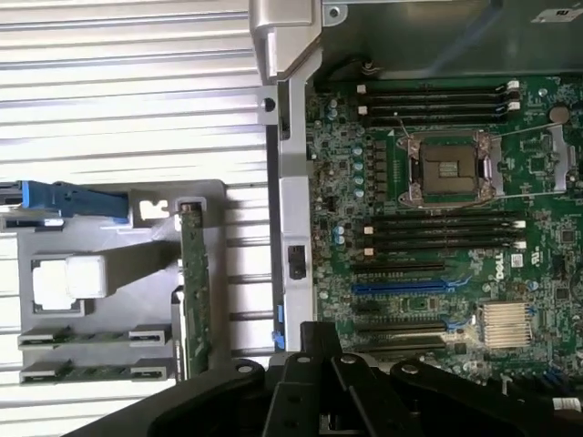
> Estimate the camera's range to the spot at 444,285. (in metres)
0.352 metres
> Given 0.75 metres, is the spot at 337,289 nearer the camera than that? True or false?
true
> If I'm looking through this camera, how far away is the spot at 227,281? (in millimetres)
381 millimetres
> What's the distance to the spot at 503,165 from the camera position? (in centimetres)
35.8 centimetres
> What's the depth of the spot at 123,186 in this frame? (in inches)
14.7 inches
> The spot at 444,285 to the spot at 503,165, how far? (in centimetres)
13.6 centimetres
